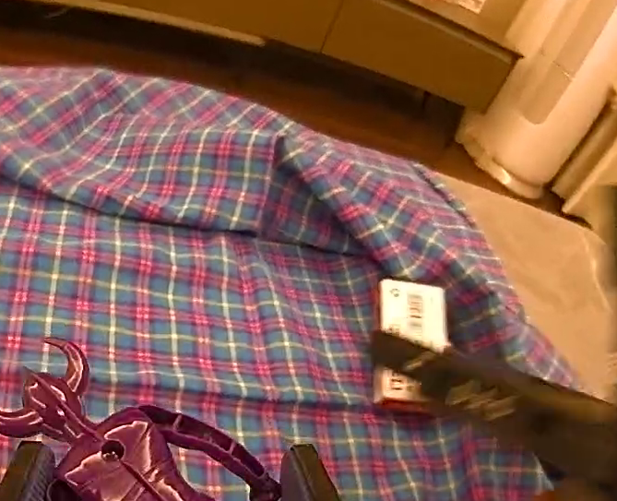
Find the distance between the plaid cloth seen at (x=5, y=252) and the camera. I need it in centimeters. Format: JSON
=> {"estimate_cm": 24.7}
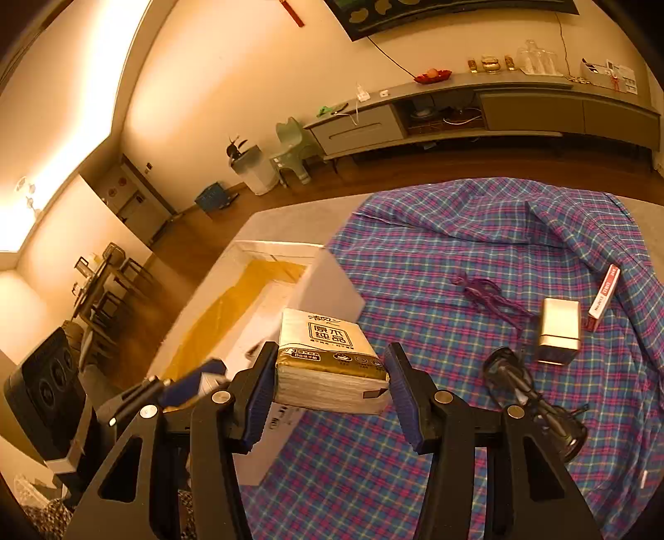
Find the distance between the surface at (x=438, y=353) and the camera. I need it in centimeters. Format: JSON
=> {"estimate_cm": 26.0}
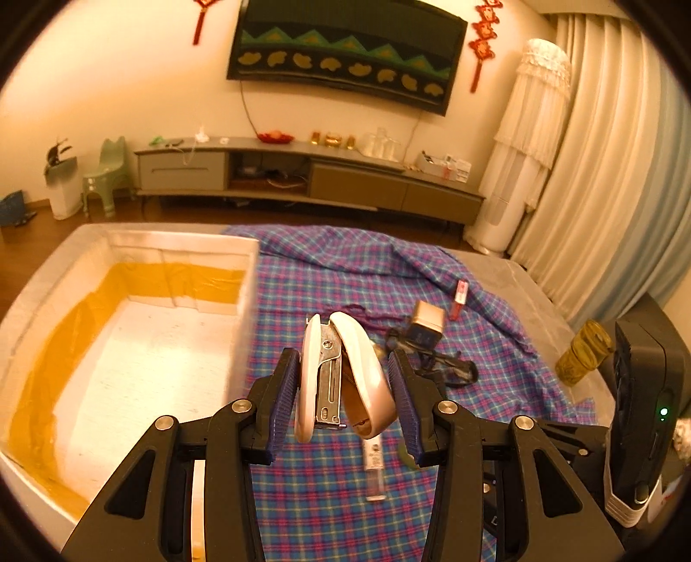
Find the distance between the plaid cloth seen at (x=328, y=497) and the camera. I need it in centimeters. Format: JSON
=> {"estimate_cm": 19.1}
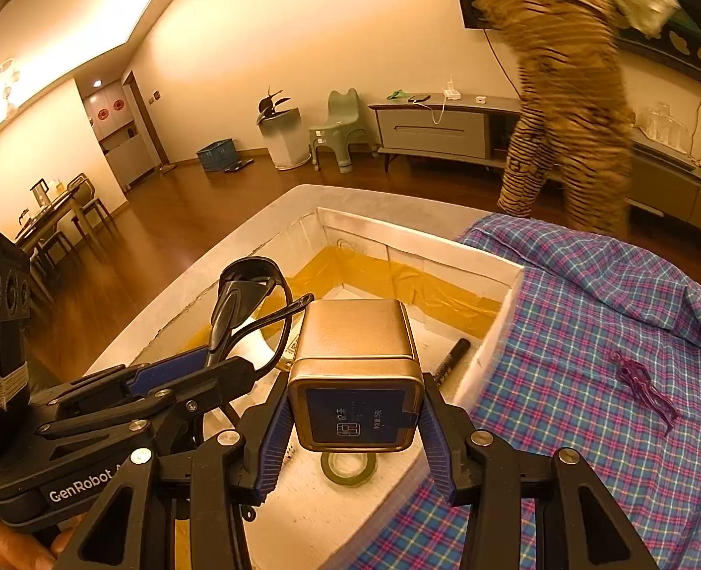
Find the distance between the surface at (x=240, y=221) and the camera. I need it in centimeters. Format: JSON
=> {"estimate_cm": 179.2}
